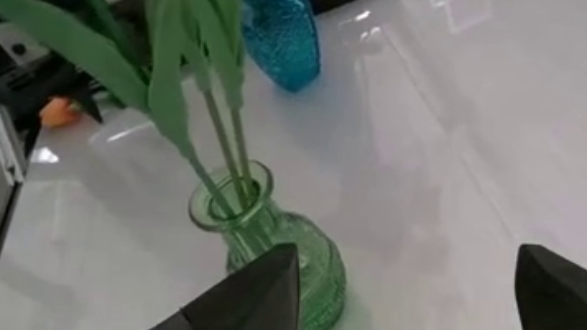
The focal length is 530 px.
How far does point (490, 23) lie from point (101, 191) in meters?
0.45

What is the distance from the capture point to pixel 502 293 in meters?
0.34

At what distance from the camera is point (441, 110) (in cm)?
48.4

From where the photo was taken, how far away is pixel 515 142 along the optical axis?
0.43 meters

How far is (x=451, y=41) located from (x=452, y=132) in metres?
0.14

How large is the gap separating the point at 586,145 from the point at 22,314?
505mm

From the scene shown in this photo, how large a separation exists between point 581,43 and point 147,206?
447mm

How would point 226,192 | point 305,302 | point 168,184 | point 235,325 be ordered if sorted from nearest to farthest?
point 235,325 → point 226,192 → point 305,302 → point 168,184

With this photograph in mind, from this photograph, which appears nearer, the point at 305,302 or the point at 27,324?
the point at 305,302

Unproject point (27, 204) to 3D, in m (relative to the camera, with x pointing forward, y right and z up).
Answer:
(0.625, -0.290, -0.044)

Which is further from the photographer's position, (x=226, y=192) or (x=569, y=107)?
(x=569, y=107)

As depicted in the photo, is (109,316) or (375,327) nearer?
(375,327)

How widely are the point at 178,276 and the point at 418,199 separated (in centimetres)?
21.1

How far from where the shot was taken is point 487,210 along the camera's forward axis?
389 mm

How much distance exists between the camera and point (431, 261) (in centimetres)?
37.8

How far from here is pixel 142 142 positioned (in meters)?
0.63

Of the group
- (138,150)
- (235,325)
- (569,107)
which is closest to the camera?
(235,325)

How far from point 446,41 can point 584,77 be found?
6.02 inches

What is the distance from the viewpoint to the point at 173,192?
54.4 cm

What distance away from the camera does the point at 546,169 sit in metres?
0.40

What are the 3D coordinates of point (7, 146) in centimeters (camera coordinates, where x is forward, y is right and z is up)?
(66.0, -32.6, 2.0)

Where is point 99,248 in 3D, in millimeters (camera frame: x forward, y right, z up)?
(525, -180, -79)

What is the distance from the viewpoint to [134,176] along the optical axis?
586mm
